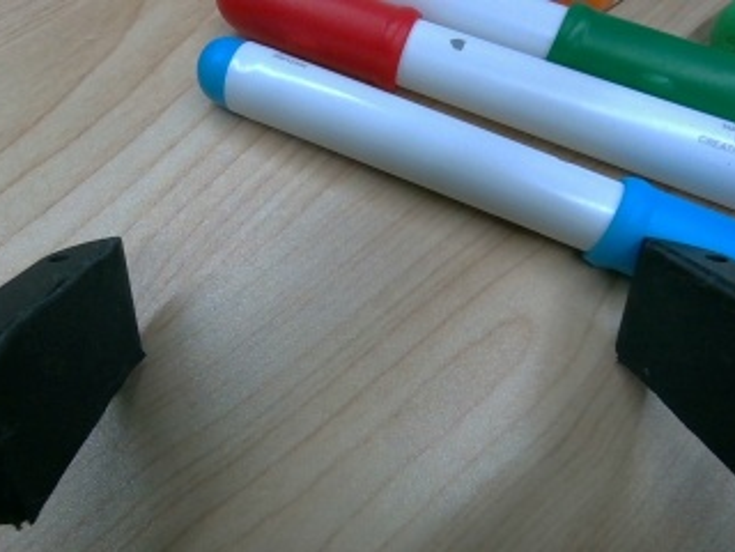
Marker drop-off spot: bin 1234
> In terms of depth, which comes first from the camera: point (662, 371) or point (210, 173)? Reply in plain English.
Comparing how far point (662, 371) and point (210, 173) are from the camera, the nearer is point (662, 371).
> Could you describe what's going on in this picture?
Several white-barrelled markers with brightly coloured parts lie side by side on a light wood-grain surface. Two black gripper fingers reach in from the left and right edges, with an open stretch of the surface between them.
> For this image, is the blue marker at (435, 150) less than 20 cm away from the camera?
Yes.
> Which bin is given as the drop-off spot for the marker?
Bin 1234
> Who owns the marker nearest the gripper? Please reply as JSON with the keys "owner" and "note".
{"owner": null, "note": "The photo doesn't show who owns the marker, so I can't tell."}
